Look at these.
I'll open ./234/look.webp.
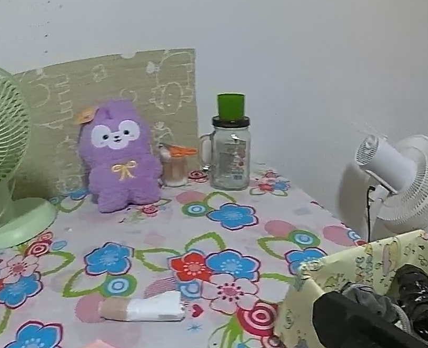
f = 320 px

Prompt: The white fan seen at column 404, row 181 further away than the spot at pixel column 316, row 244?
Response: Yep

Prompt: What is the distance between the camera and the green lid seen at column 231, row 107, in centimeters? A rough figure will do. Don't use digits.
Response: Sixty-one centimetres

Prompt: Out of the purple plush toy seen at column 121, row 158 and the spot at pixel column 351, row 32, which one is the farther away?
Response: The spot at pixel column 351, row 32

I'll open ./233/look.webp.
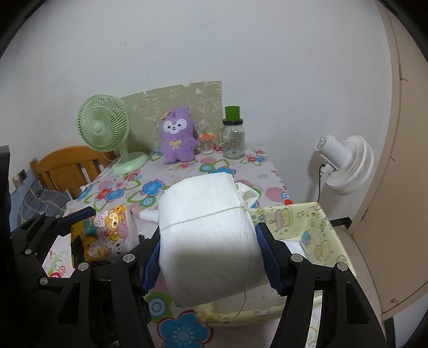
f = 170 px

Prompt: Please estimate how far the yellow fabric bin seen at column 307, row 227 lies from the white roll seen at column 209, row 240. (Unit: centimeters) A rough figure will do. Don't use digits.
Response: Twenty-four centimetres

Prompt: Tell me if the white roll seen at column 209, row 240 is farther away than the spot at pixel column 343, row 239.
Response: Nope

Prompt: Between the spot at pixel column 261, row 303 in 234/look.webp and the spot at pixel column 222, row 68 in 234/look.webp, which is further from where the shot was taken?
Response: The spot at pixel column 222, row 68 in 234/look.webp

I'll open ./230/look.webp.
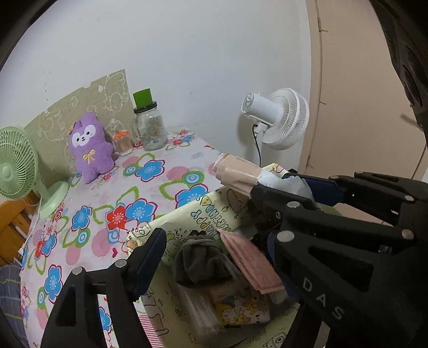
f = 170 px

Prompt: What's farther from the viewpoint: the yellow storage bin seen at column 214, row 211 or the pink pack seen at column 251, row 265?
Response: The yellow storage bin

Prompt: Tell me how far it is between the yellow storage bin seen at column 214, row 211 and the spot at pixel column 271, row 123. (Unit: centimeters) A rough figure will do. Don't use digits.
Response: Fifty-nine centimetres

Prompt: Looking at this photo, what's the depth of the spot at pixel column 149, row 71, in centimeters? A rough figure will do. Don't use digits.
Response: Forty-four centimetres

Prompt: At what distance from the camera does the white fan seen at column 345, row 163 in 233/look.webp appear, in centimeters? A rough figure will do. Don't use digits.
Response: Fifty-two centimetres

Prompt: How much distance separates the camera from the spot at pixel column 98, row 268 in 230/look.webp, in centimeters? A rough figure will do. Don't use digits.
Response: Twenty-one centimetres

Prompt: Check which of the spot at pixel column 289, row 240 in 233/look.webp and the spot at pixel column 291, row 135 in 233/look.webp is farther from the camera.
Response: The spot at pixel column 291, row 135 in 233/look.webp

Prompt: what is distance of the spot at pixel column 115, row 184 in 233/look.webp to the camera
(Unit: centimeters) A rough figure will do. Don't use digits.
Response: Fifty-two centimetres

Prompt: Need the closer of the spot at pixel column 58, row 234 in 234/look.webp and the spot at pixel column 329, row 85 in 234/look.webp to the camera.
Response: The spot at pixel column 58, row 234 in 234/look.webp

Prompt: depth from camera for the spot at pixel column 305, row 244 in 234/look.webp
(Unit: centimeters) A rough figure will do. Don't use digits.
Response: Forty-seven centimetres

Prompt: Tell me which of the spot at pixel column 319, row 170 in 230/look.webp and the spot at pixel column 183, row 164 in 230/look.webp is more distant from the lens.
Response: The spot at pixel column 319, row 170 in 230/look.webp

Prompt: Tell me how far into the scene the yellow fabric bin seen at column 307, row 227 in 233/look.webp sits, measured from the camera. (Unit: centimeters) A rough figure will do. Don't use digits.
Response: Twenty-five centimetres

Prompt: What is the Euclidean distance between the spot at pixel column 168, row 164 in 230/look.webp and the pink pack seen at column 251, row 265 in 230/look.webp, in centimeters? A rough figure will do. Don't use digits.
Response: Thirty-four centimetres

